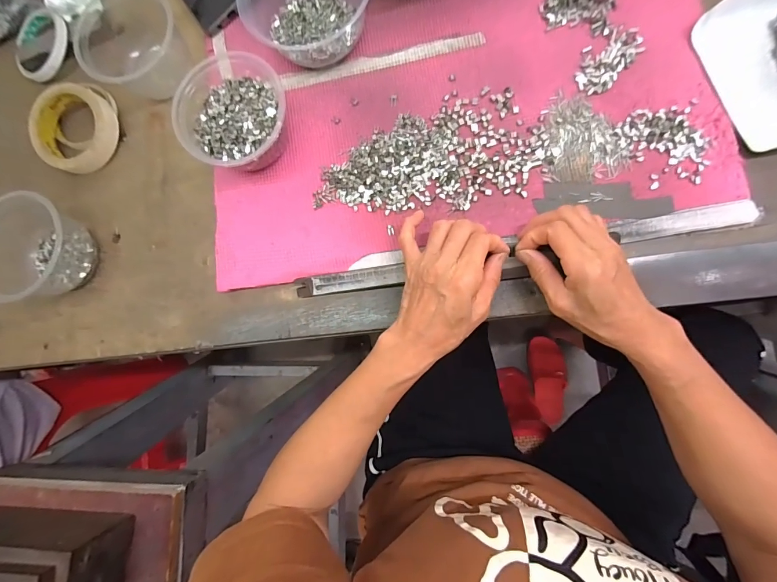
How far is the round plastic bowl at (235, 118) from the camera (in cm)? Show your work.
Edge pixels: (228, 51), (228, 168)
Physical size ≈ 12.3 cm
Size in the image = 168 - 51 = 117 px
Focal length ≈ 360 px
Distance = focal length · physical size / size in the image = 360 · 12.3 / 117 = 37.8 cm
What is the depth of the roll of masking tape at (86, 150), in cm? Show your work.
Edge pixels: (27, 128), (120, 128)
Physical size ≈ 11.1 cm
Size in the image = 120 - 27 = 93 px
Distance = focal length · physical size / size in the image = 360 · 11.1 / 93 = 43.0 cm
